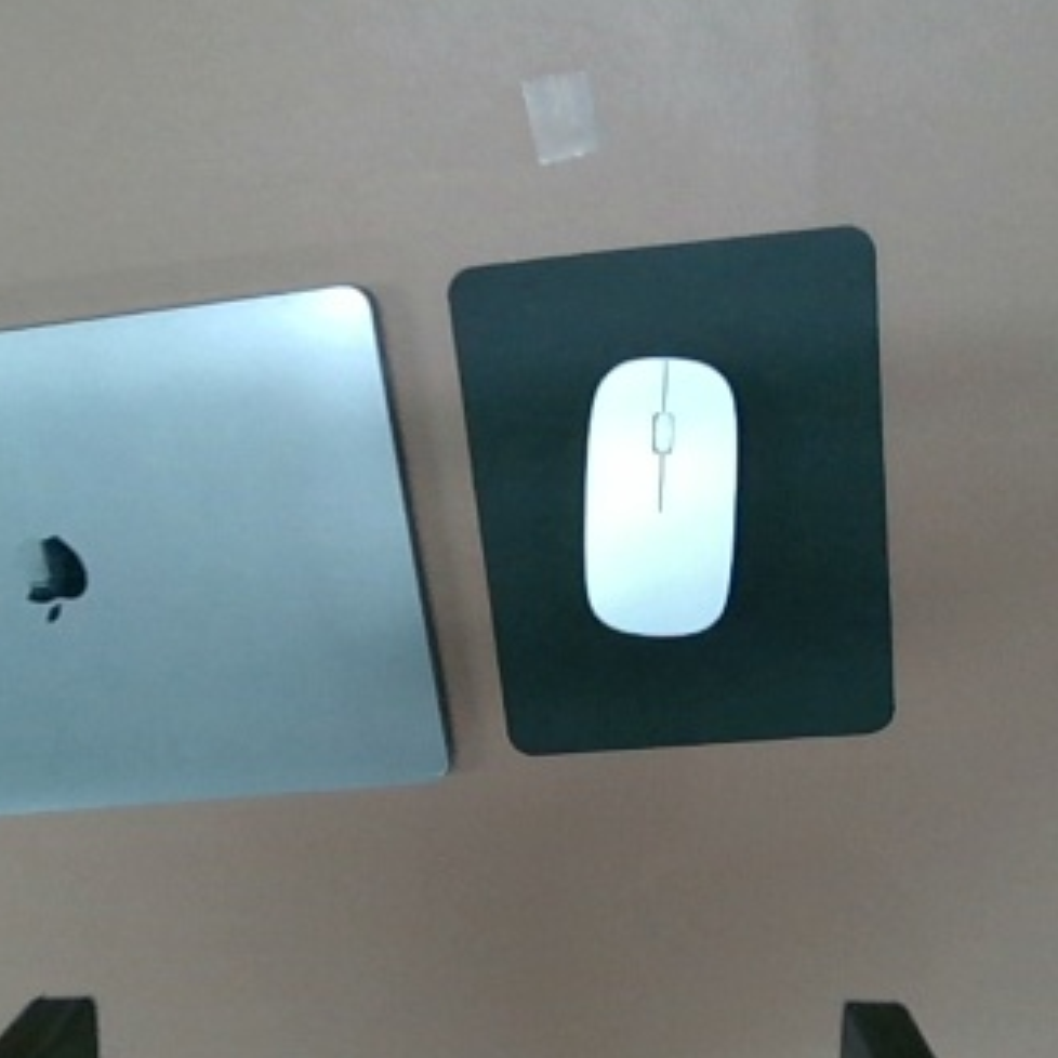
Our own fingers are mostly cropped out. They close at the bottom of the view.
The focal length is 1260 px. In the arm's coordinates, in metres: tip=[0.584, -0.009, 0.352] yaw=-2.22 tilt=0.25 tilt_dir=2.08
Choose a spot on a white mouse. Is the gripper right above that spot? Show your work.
White mouse: pixel (660, 436)
Going straight down, the gripper lands at: (611, 440)
Error right in the picture ≈ 0.019 m
Error up in the picture ≈ 0.002 m
Picture right, in the arm's axes = (cos(yaw), sin(yaw)) = (cos(-2.22), sin(-2.22)) = (-0.605, -0.797)
Picture up, in the arm's axes = (-sin(yaw), cos(yaw)) = (0.797, -0.605)
Move = error right × picture right + error up × picture up = 0.019 × (-0.605, -0.797) + 0.002 × (0.797, -0.605) = (-0.010, -0.016) m
Target = tip + move = (0.584, -0.009) + (-0.010, -0.016) = (0.574, -0.025) m
Length of the move = √((-0.010)² + (-0.016)²) = 0.019 m
Lined up (within 0.02 m)? 0.019 < 0.02, so yes
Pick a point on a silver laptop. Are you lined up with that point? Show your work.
Silver laptop: pixel (92, 559)
Going straight down, the gripper lands at: (611, 440)
Error right in the picture ≈ -0.215 m
Error up in the picture ≈ -0.049 m
Picture right, in the arm's axes = (cos(yaw), sin(yaw)) = (cos(-2.22), sin(-2.22)) = (-0.605, -0.797)
Picture up, in the arm's axes = (-sin(yaw), cos(yaw)) = (0.797, -0.605)
Move = error right × picture right + error up × picture up = -0.215 × (-0.605, -0.797) + (-0.049) × (0.797, -0.605) = (0.091, 0.201) m
Target = tip + move = (0.584, -0.009) + (0.091, 0.201) = (0.675, 0.192) m
Length of the move = √(0.091² + 0.201²) = 0.221 m
Lined up (within 0.02 m)? 0.221 ≥ 0.02, so no
